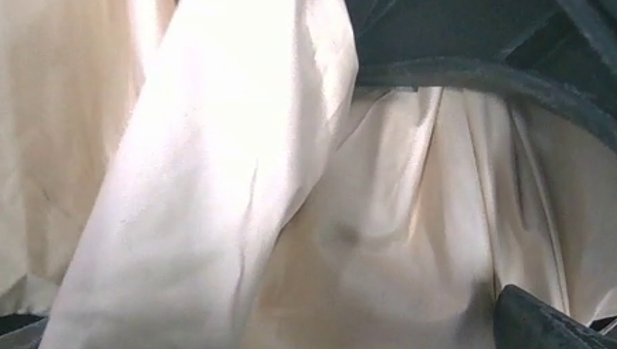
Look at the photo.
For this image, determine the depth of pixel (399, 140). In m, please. 0.147 metres
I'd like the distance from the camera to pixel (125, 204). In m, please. 0.098 metres
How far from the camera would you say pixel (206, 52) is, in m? 0.107 metres
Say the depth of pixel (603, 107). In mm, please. 106 millimetres
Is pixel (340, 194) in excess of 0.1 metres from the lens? yes
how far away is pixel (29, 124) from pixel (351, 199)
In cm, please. 7.6 centimetres
